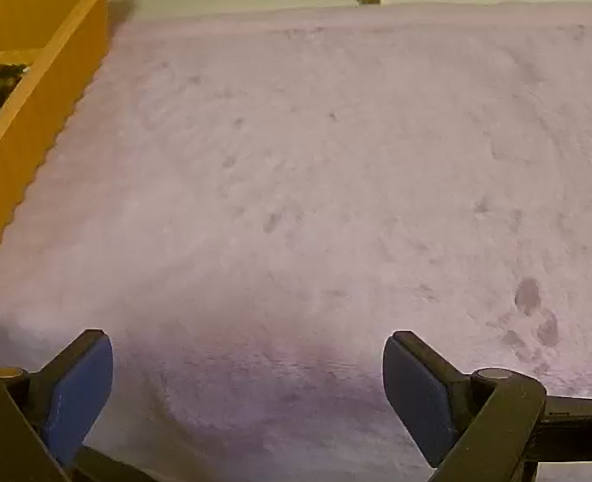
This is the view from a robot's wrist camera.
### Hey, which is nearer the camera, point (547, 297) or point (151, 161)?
Point (547, 297), by the look of it.

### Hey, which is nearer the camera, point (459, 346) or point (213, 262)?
Point (459, 346), by the look of it.

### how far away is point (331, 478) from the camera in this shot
Estimated at 27.6 centimeters.

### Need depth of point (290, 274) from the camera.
Depth: 28.7 centimeters.

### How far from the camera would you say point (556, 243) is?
Approximately 27.1 centimeters.

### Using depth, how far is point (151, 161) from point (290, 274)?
It comes to 11.4 centimeters.

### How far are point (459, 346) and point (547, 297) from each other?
About 4.4 centimeters apart.

